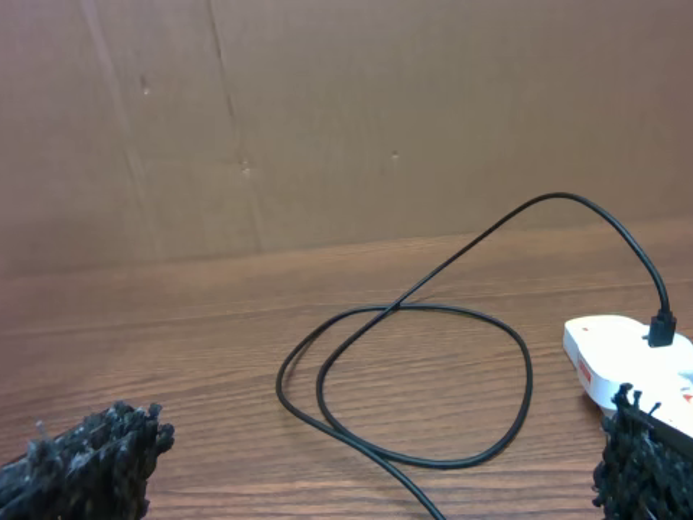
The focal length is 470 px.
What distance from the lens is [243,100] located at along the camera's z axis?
57.7 cm

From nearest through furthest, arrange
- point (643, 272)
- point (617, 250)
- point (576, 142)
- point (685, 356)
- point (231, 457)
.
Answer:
point (685, 356) < point (231, 457) < point (643, 272) < point (617, 250) < point (576, 142)

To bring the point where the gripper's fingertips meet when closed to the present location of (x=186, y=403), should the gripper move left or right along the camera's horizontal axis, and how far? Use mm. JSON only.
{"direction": "left", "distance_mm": 137}

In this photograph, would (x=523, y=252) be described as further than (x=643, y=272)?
Yes

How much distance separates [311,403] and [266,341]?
0.107 m

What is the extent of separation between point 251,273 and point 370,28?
32.4cm

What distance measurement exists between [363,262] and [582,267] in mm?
255

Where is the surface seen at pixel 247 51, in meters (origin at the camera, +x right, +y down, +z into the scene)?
(-0.114, -0.243, 0.553)

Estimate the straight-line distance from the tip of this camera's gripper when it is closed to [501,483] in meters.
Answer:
0.230

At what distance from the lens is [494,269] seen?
1.720ft

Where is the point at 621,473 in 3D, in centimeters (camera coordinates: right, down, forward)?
(5.4, 4.1, 8.7)

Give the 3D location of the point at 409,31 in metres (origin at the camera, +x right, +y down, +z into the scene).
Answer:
(0.072, -0.261, 0.528)

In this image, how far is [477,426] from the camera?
323 mm

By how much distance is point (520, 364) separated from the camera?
37.5cm

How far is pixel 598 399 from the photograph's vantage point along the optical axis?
292mm

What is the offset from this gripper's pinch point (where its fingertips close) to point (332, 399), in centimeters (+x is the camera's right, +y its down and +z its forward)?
(-1.8, 7.5, 27.7)

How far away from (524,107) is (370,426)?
42.3 cm

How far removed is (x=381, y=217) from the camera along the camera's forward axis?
627mm

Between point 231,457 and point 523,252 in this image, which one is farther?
point 523,252

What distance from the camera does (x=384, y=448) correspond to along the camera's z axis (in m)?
0.321

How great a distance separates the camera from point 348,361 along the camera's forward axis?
0.412 meters

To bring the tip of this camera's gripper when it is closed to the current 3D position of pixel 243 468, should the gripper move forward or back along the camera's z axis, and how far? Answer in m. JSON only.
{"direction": "forward", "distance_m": 0.229}

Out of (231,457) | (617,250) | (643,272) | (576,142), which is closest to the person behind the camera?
(231,457)

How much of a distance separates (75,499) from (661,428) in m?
0.096

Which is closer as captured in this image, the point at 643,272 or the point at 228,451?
the point at 228,451

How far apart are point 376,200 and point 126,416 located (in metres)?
0.546

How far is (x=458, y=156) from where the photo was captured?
0.584 metres
